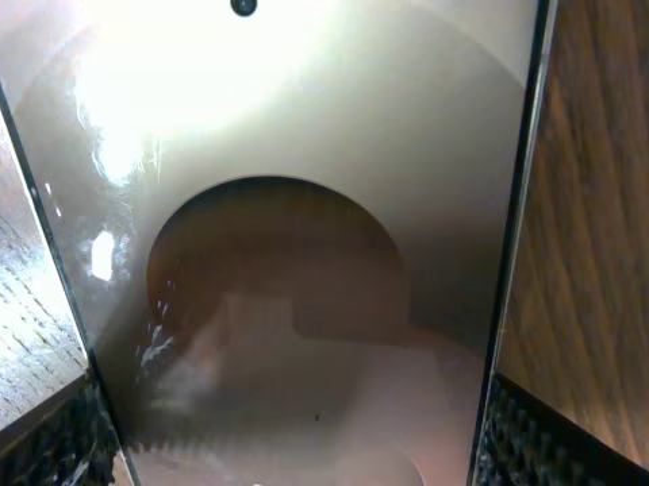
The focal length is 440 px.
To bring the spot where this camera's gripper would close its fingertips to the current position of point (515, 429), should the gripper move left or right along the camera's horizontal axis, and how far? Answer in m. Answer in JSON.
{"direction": "right", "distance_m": 0.041}

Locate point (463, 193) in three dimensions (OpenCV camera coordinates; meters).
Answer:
(0.023, -0.008, 0.074)

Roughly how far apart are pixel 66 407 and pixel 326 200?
2.34 inches

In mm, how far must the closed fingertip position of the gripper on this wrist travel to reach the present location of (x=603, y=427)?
68

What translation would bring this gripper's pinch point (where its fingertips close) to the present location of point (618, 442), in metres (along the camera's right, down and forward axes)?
(0.072, 0.012, 0.007)

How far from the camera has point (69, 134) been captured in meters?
0.070

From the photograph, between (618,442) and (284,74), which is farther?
(618,442)

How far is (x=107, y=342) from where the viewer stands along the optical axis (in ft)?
0.284

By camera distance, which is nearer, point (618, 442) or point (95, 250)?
point (95, 250)

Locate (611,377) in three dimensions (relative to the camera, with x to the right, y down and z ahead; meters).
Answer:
(0.060, 0.028, 0.093)

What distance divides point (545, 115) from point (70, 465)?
102mm

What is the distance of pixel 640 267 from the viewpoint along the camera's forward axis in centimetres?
8.2

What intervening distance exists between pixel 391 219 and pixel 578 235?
0.110 ft

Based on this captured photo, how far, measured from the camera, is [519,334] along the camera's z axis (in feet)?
0.288

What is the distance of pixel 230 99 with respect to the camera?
0.067 metres

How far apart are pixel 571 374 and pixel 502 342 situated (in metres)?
0.019

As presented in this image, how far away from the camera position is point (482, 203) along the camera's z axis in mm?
75

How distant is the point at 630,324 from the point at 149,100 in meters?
0.097

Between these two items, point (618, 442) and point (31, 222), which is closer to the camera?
point (31, 222)

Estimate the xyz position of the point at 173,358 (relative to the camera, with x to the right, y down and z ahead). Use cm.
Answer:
(-3.1, 2.3, 8.7)

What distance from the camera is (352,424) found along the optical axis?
93 millimetres

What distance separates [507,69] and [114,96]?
60mm

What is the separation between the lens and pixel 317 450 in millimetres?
96

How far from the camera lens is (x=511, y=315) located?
8.5cm
